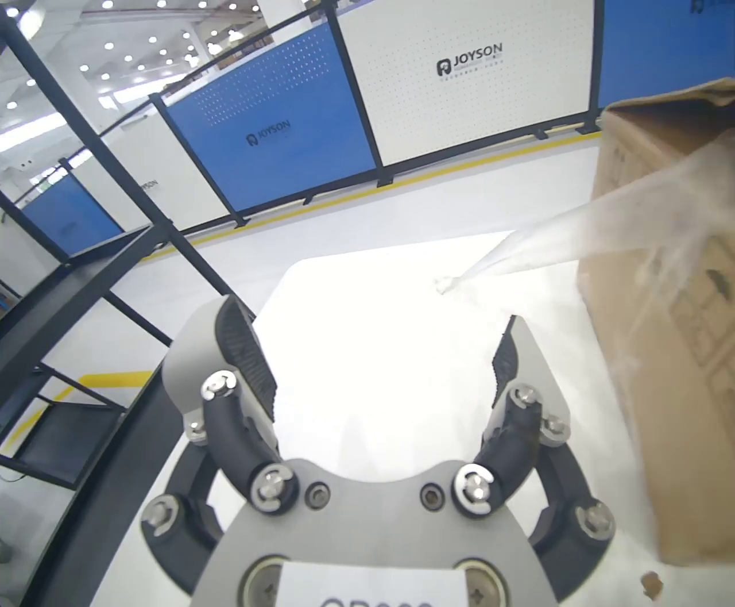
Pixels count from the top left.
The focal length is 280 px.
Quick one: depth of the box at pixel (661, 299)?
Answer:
5.2 inches.
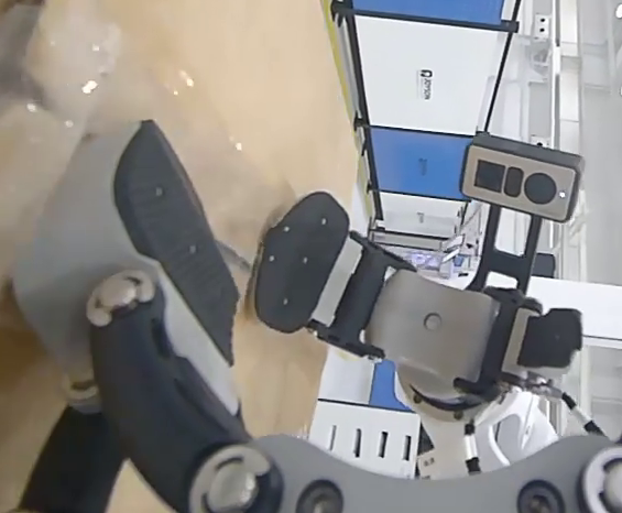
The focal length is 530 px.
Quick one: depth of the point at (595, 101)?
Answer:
283.2 inches.
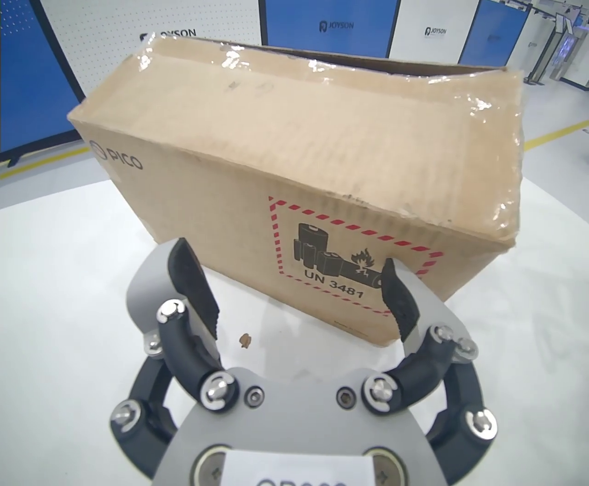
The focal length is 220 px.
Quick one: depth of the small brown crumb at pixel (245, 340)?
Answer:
8.5 inches.
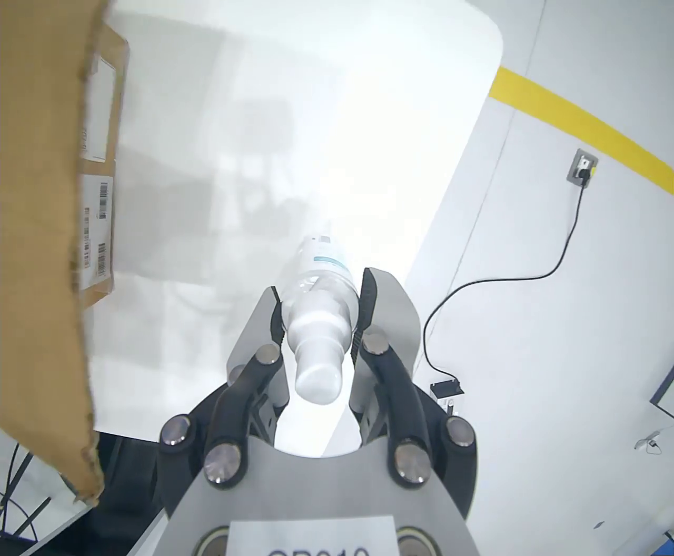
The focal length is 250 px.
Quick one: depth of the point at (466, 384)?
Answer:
43.4 inches.
